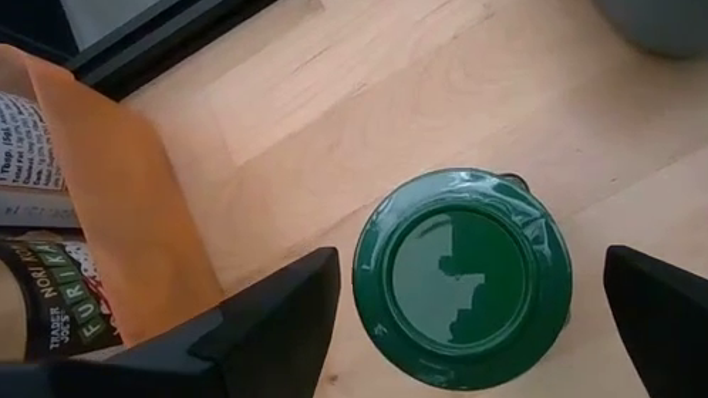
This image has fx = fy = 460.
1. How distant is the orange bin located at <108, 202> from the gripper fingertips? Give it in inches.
approx. 5.7in
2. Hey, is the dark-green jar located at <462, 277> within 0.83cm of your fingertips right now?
nope
